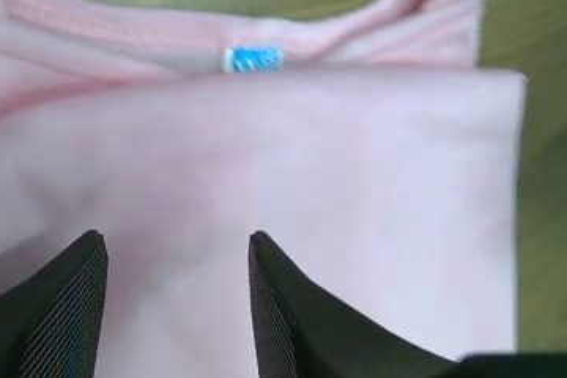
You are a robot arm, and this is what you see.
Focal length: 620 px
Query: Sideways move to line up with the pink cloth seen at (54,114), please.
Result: Left 34 mm.
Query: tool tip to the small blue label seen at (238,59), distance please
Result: 83 mm.
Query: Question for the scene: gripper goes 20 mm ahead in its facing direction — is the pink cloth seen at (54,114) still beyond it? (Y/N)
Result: Y.
